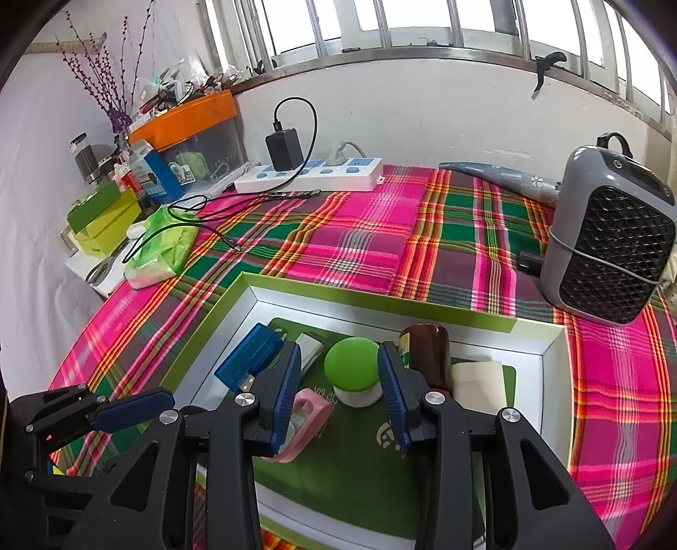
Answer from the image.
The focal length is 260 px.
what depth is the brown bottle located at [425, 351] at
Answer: About 12.9 centimeters.
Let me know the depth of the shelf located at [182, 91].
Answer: It's 38.1 centimeters away.
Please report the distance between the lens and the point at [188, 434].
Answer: 6.2 centimeters from the camera.
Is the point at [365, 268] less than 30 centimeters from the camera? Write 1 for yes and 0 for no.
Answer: 1
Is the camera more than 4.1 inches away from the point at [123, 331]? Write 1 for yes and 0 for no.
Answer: 1
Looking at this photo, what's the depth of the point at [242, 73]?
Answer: Roughly 45.1 centimeters.
